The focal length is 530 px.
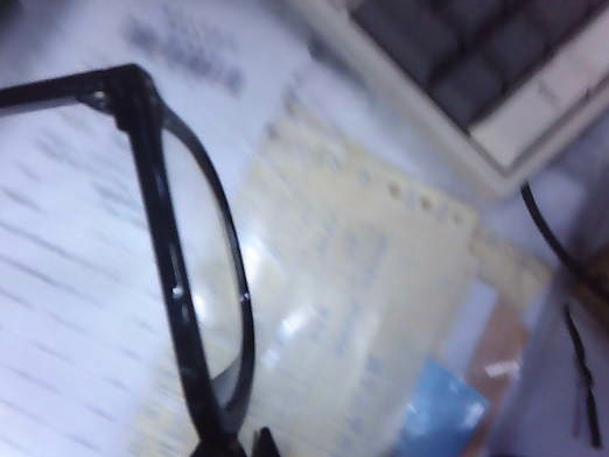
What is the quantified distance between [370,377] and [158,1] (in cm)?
16.3

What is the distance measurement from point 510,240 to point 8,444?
18.8 cm

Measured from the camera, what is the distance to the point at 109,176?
0.191m

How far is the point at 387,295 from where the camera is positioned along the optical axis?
190 millimetres

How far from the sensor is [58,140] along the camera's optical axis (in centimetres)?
19.3

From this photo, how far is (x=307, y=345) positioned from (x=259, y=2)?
0.438 feet

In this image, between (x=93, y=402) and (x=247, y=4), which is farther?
(x=247, y=4)

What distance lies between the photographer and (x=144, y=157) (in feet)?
0.263

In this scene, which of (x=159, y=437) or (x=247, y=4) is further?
(x=247, y=4)

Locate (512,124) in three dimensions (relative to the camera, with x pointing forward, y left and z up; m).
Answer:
(0.170, -0.066, 0.033)

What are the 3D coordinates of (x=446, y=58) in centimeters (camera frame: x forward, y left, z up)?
(17.5, -4.6, 5.5)

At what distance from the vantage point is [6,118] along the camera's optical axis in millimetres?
195

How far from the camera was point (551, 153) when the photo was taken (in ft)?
0.572

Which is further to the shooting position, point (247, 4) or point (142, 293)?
point (247, 4)

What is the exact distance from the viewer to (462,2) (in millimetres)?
175

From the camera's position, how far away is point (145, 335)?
18.1 cm

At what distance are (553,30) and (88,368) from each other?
0.188 m
